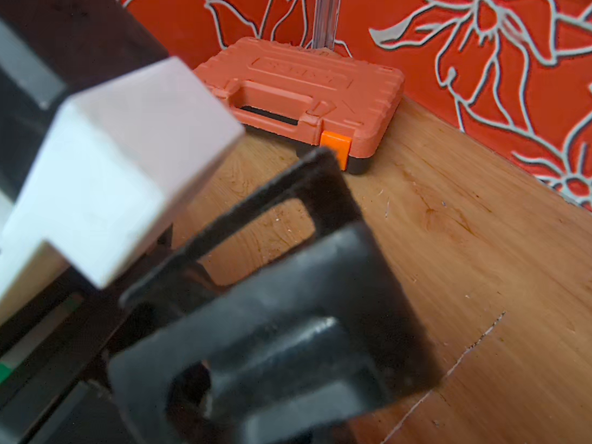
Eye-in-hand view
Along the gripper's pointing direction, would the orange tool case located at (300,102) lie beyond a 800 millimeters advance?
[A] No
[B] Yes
[A] No
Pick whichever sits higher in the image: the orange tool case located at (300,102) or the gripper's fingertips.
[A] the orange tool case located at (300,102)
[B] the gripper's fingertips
[A] the orange tool case located at (300,102)
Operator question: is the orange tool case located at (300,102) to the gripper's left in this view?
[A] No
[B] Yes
[A] No
